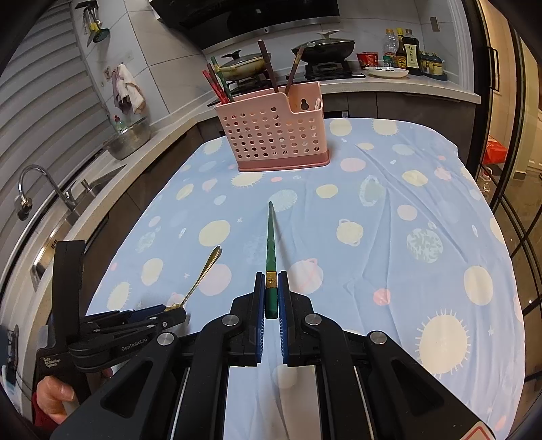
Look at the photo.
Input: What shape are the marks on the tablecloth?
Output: Mostly round dots
Input: Under 450mm from the camera, the surface at [321, 227]? Write 1 for yes and 0 for no.
Output: 1
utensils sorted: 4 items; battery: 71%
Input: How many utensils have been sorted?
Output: 4 items have been sorted.
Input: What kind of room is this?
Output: It is a kitchen.
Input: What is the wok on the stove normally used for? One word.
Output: Cooking
Input: Does the pink basket at [271, 135] fall at a range of less than 520mm from the camera? Write 1 for yes and 0 for no.
Output: 1
